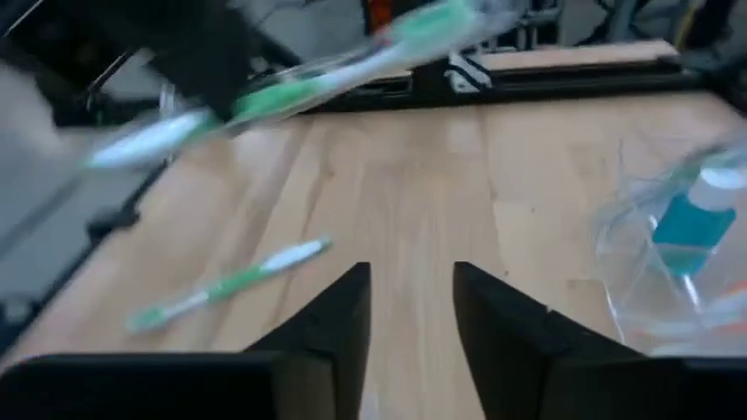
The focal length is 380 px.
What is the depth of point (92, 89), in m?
0.202
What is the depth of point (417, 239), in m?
0.360
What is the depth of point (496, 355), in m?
0.077
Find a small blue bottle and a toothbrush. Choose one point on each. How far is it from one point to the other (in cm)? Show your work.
Small blue bottle: at (698, 216), depth ≈ 24.9 cm
Toothbrush: at (154, 316), depth ≈ 32.9 cm
Offset in the image plane ≈ 42.0 cm
Depth offset = 32.9 - 24.9 = 8.0 cm
Distance = √(offset in the image plane² + depth offset²) = √(42.0² + 8.0²) = 42.8 cm
